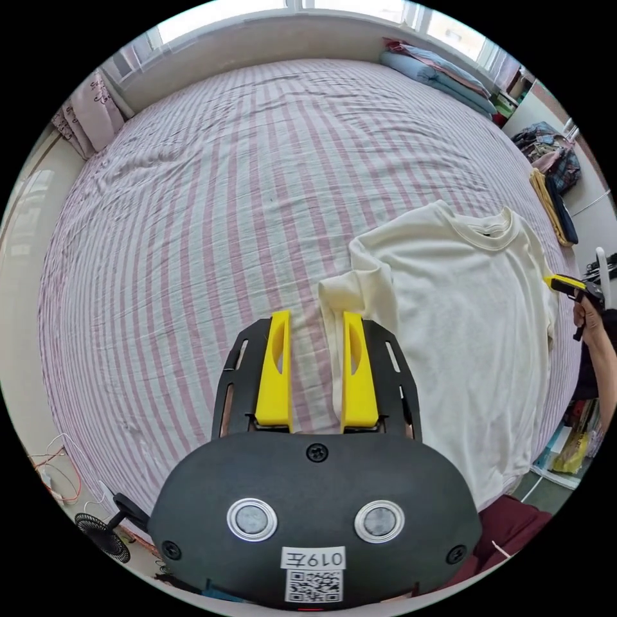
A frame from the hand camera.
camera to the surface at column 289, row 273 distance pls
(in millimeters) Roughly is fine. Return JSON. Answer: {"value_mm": 229}
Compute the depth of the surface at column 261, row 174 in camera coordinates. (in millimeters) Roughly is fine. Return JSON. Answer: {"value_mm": 243}
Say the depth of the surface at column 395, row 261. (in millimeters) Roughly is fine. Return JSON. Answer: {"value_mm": 228}
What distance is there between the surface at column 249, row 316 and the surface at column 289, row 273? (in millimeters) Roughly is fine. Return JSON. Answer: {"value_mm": 76}
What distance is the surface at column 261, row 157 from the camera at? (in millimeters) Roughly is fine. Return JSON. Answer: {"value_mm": 247}
